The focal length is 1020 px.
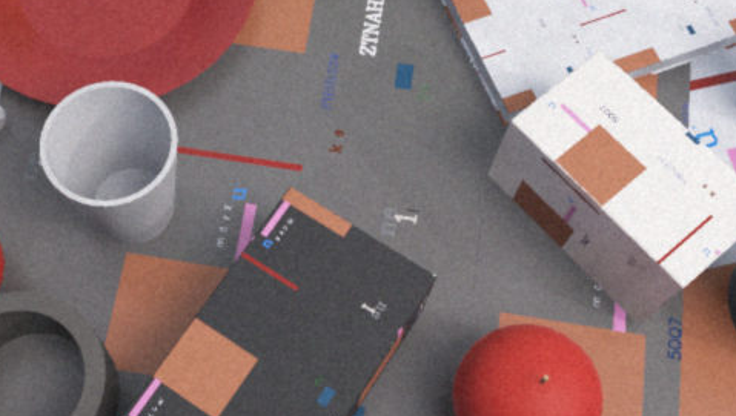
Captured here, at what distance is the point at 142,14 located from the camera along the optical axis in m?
0.671

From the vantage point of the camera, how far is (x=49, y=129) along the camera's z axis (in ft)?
1.785

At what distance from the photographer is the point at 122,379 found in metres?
0.583

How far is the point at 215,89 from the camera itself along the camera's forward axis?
2.159 ft

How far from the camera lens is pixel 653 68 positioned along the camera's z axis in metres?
0.677

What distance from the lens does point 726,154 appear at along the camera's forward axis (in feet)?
2.184

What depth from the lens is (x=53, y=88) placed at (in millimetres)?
634

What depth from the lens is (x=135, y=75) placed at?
0.645 m

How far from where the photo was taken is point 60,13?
66.8 cm
